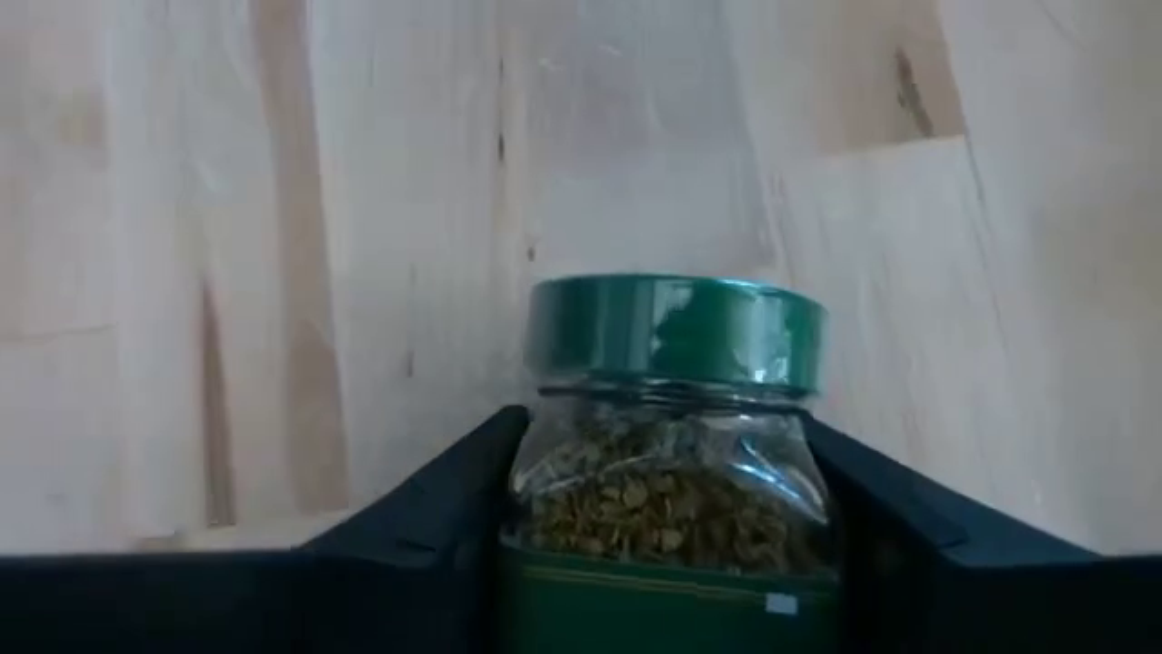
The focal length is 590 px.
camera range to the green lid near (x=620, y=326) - 7.6cm
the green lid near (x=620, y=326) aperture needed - 1.3cm
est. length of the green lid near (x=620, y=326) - 4.1cm
